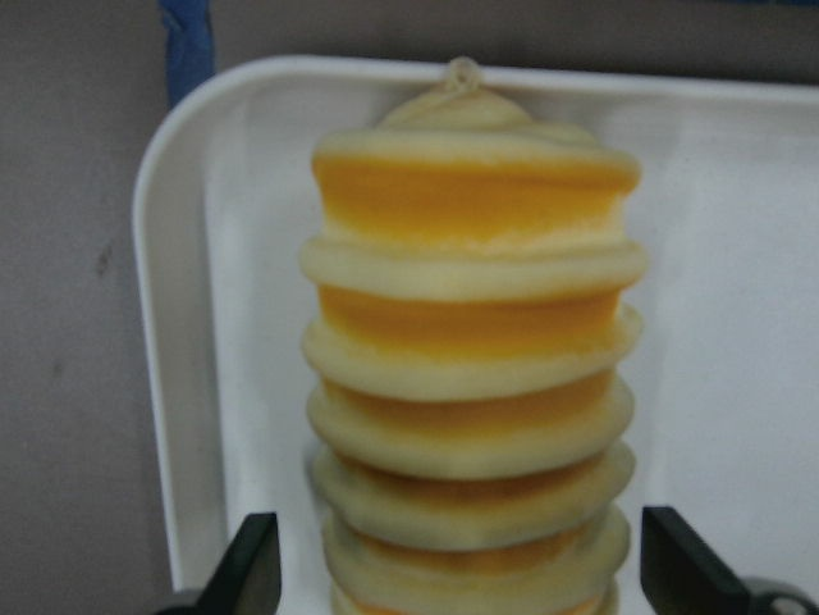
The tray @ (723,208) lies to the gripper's right.
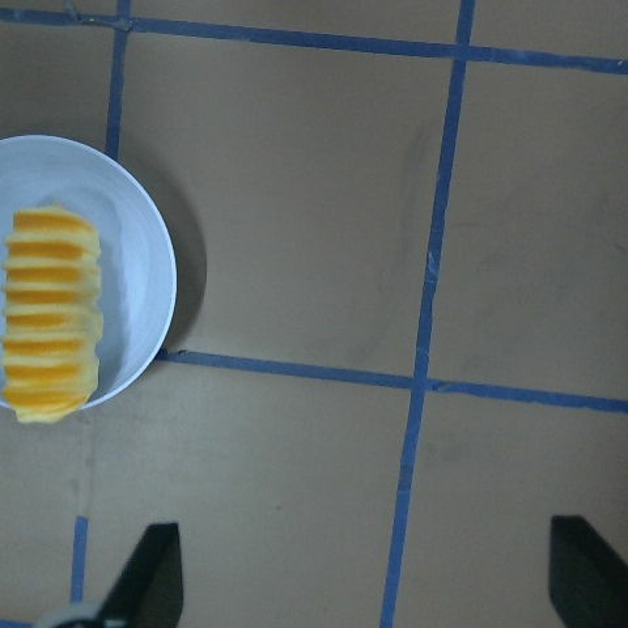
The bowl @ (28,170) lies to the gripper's left.
